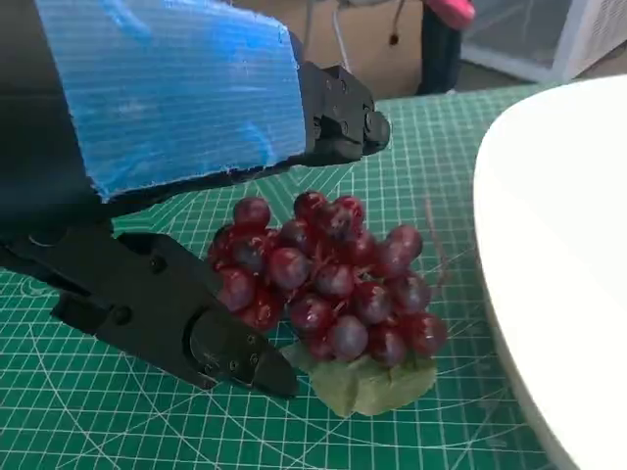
The spot at pixel (273, 330) appears at a camera distance of 8.0 inches.
The spot at pixel (454, 231) is at a depth of 9.0 inches.
Checking the spot at pixel (290, 352) against the spot at pixel (200, 235), the farther from the camera turns out to be the spot at pixel (200, 235).
